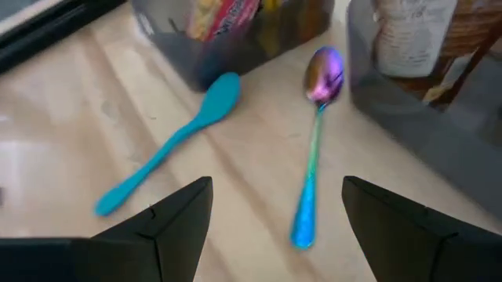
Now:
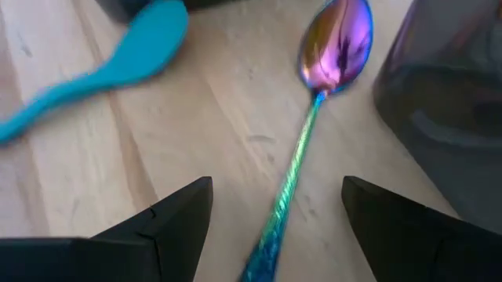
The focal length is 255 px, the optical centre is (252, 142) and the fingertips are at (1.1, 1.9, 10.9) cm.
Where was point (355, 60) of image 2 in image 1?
[337, 82]
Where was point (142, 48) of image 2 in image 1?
[218, 102]
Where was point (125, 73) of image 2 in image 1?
[209, 118]
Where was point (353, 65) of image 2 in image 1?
[336, 84]
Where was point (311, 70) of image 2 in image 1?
[312, 94]
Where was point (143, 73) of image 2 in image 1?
[220, 116]
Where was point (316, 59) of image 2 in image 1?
[313, 87]
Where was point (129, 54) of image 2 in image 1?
[211, 107]
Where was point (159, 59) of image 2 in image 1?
[227, 107]
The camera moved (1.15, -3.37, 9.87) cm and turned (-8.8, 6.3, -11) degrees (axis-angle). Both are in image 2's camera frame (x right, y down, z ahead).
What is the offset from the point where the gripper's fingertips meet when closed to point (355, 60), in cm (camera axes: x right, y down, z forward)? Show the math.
In image 1: (337, 82)
Lens distortion: small
With the camera's turn undone = (337, 82) rotated by (8.8, -6.3, 11) degrees = (324, 57)
Parallax in x = 324 - 355 = -31 px
Pixels from centre = 324 - 252 = 72 px
Depth = (focal length · move right - pixels from centre · move ahead) / parallax = (255 · 1.15 - 72 · 9.87) / (-31) = (293.25 - 710.64) / (-31) = -417.39 / (-31) = 13.5 cm
Right of the camera = (x - centre x) · depth / focal length = (355 - 252) · 13.5 / 255 = 5.5 cm
Down from the camera = (y - centre y) · depth / focal length = (60 - 142) · 13.5 / 255 = -4.3 cm
Offset = (right, down, depth) - fingertips = (5.5, -4.3, 13.5) - (1.1, 1.9, 10.9) = (4.4, -6.2, 2.6) cm
Would closing now pinch that exact spot? no
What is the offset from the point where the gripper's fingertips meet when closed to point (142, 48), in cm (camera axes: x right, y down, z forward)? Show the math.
In image 1: (218, 102)
Lens distortion: small
With the camera's turn undone = (218, 102) rotated by (8.8, -6.3, 11) degrees = (200, 51)
Parallax in x = 200 - 142 = 58 px
Pixels from centre = 200 - 252 = -52 px
Depth = (focal length · move right - pixels from centre · move ahead) / parallax = (255 · 1.15 - (-52) · 9.87) / 58 = (293.25 - (-513.24)) / 58 = 806.49 / 58 = 13.9 cm
Right of the camera = (x - centre x) · depth / focal length = (142 - 252) · 13.9 / 255 = -6.0 cm
Down from the camera = (y - centre y) · depth / focal length = (48 - 142) · 13.9 / 255 = -5.1 cm
Offset = (right, down, depth) - fingertips = (-6.0, -5.1, 13.9) - (1.1, 1.9, 10.9) = (-7.1, -7.0, 3.0) cm
Would closing now pinch that exact spot? no
